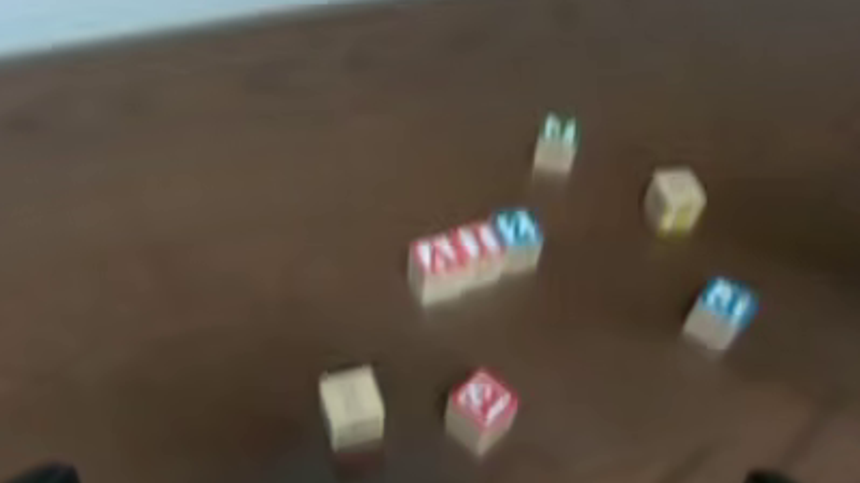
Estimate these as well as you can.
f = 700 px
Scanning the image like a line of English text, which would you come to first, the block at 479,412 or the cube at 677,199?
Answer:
the block
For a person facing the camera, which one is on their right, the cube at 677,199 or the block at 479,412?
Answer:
the block
